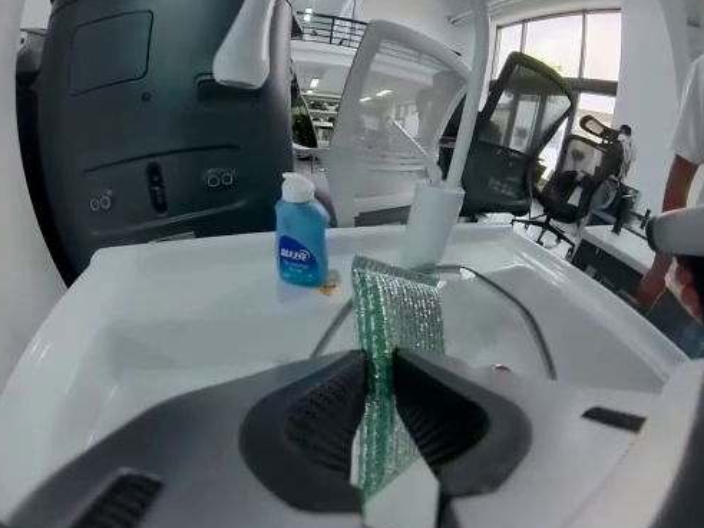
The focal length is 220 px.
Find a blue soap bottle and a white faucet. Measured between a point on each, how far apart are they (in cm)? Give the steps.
Blue soap bottle: pixel (297, 246), depth ≈ 19.7 cm
White faucet: pixel (429, 218), depth ≈ 22.7 cm
Gap in the image plane ≈ 13.5 cm
Depth gap = 22.7 - 19.7 = 3.0 cm
Straight-line distance = √(gap in the image plane² + depth gap²) = √(13.5² + 3.0²) = 13.8 cm
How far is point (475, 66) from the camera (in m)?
0.167
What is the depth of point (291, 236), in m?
0.192
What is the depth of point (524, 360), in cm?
22.4
